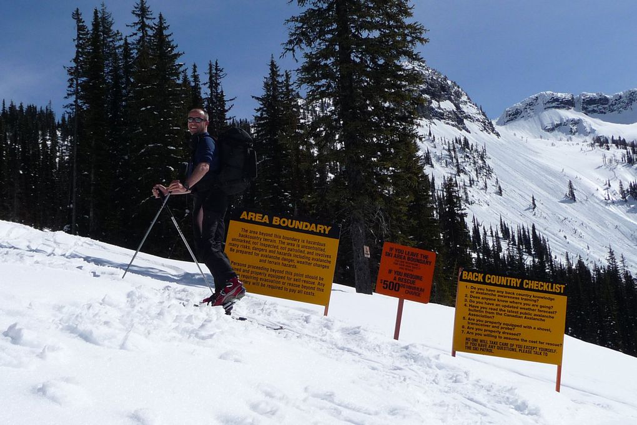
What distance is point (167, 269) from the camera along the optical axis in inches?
388

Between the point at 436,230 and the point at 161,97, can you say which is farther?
the point at 436,230

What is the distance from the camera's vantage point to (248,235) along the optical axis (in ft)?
24.4

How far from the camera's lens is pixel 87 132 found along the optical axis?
30.9 metres

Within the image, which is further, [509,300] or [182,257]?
[182,257]

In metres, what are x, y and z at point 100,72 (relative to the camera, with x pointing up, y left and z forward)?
(10.52, 16.38, 31.81)

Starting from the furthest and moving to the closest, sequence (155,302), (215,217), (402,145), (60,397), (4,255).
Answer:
(402,145)
(4,255)
(215,217)
(155,302)
(60,397)

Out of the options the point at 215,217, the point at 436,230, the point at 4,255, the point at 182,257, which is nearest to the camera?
the point at 215,217

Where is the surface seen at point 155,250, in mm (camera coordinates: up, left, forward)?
(-2309, 9778, 25484)

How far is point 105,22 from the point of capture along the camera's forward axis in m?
44.2

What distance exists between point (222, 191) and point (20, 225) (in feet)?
25.4

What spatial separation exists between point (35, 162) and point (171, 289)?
7301 cm

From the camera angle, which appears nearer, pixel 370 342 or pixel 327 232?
pixel 370 342

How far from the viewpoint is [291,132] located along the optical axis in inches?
579

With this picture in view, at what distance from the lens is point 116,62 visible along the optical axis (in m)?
36.8

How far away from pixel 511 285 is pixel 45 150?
79.7 metres

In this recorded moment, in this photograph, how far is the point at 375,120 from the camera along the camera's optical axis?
14.5m

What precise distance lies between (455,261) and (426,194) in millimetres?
10806

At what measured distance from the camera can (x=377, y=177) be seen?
1417 cm

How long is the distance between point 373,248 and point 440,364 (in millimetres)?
22792

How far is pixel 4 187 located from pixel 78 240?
2142 inches

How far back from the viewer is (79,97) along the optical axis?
107 feet

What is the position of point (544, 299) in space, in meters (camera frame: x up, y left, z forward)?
(-1.36, -3.56, 6.68)
